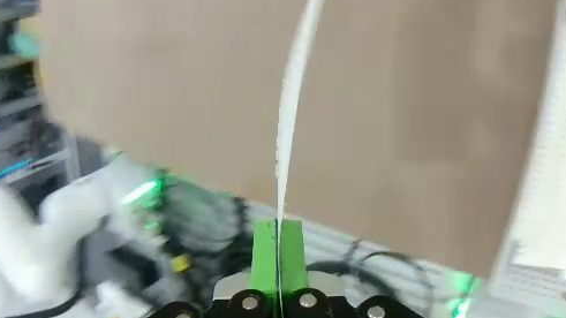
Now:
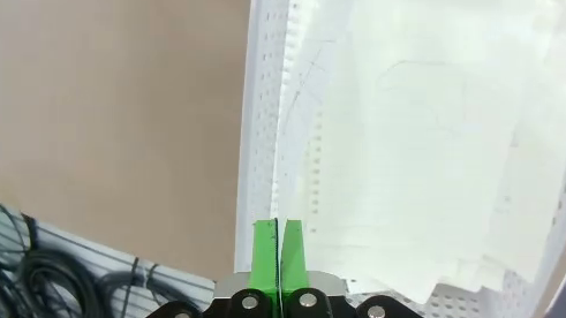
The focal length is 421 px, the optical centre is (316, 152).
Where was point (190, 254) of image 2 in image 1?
[436, 248]
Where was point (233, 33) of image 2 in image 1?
[501, 82]
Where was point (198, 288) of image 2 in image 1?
[403, 279]
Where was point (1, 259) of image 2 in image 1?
[195, 247]
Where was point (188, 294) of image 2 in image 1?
[391, 284]
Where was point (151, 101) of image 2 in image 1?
[426, 127]
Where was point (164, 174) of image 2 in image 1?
[428, 184]
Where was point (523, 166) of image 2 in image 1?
out of view
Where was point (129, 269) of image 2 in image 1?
[339, 260]
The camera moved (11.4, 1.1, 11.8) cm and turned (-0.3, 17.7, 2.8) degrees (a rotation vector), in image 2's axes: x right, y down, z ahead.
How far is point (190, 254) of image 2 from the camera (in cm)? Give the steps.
Same point in image 1: (436, 248)
Lens distortion: too large to triangulate
Depth by eye ≈ 37.4 cm
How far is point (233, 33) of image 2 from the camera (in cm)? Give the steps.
Same point in image 1: (501, 82)
Lens distortion: too large to triangulate
Depth by eye ≈ 29.8 cm
